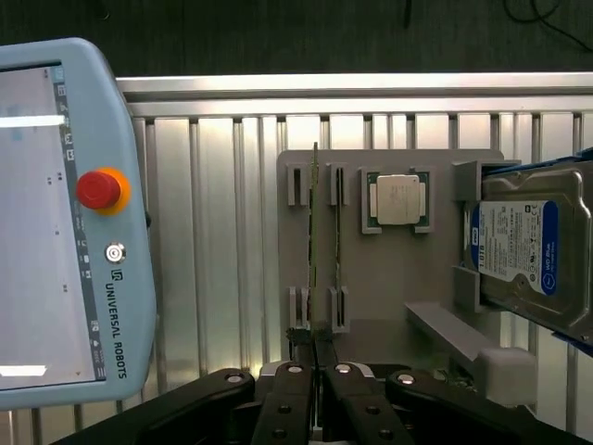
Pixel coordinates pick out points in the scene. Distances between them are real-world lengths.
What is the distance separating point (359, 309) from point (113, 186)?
0.232 metres

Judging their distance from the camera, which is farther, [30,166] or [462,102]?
[462,102]

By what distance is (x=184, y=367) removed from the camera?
341mm

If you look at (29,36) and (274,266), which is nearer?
(274,266)

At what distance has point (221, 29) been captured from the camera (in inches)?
45.30

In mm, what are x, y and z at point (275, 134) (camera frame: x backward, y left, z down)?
(-334, 18, -84)

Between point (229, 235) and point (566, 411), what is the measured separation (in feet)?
1.225

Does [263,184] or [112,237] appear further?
[263,184]

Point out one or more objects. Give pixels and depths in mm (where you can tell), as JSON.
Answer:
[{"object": "ram", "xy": [313, 232]}, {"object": "teach pendant", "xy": [55, 222], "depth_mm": 296}]

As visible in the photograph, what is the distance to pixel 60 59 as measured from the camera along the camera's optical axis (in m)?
0.283

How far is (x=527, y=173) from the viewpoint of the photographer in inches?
9.65

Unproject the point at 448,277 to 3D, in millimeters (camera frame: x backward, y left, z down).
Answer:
(-339, -143, 47)

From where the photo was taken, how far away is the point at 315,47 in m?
1.164

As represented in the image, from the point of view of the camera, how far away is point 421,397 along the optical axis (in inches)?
3.69

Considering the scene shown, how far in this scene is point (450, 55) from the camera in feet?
3.881

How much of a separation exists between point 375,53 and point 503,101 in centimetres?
94.4

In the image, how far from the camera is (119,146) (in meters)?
0.287

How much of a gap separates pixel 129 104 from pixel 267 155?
0.132m
